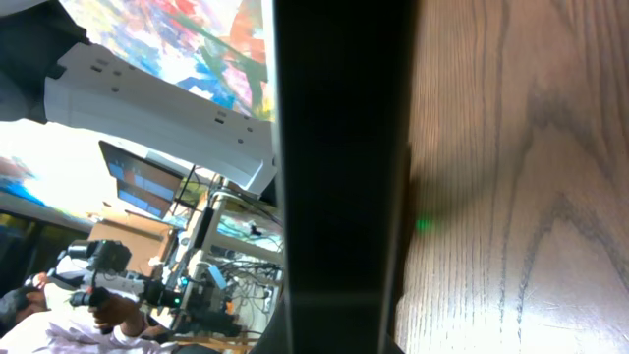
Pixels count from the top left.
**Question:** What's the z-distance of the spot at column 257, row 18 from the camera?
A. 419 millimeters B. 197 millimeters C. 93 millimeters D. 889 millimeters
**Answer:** D

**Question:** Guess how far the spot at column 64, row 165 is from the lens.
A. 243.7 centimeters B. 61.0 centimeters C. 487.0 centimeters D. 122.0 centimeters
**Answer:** A

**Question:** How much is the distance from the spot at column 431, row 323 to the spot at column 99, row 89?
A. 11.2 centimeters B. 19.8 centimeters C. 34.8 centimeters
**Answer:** C

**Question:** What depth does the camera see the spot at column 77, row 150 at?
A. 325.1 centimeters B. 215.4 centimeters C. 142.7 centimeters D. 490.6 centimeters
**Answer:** B

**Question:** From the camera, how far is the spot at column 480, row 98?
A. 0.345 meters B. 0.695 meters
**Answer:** A

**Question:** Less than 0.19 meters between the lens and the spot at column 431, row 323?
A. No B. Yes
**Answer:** A

